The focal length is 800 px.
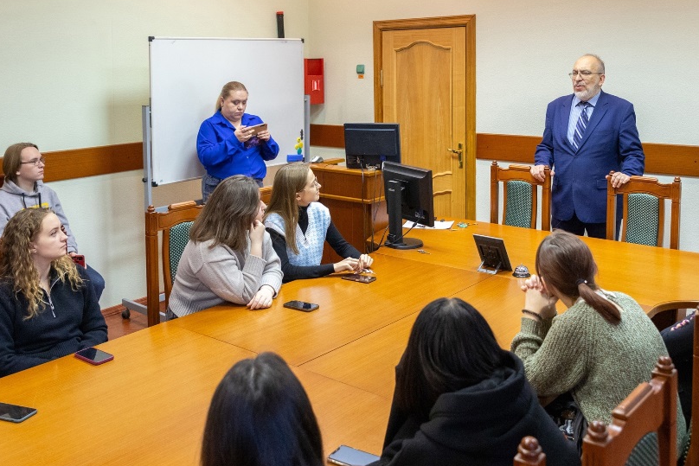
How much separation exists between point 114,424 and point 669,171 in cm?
418

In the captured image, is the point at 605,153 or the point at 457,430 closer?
the point at 457,430

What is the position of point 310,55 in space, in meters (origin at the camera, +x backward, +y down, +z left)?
(-7.11, -1.57, 0.35)

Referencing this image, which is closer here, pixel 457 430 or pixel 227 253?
pixel 457 430

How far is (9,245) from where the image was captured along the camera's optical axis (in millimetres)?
2781

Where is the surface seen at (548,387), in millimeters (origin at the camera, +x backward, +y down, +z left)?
(-2188, 423, -545)

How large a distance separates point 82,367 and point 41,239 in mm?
533

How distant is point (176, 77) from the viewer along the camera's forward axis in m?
5.43

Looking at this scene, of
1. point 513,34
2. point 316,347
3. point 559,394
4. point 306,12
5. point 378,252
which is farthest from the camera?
point 306,12

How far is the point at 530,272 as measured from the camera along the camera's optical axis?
11.5ft

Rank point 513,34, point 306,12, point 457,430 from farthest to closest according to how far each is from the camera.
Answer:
point 306,12 → point 513,34 → point 457,430

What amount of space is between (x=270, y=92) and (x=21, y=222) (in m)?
3.63

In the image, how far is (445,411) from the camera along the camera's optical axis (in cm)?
152

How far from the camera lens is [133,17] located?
562 cm

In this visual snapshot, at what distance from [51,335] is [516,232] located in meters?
2.48

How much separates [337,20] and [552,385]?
519 cm

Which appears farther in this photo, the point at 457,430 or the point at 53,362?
the point at 53,362

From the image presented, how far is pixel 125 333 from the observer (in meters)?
5.21

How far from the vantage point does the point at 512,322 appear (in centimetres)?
287

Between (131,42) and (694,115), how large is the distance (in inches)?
149

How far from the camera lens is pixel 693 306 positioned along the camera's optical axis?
10.2 ft

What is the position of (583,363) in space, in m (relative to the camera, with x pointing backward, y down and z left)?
(-2.10, 0.34, -0.61)

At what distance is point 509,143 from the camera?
5914mm
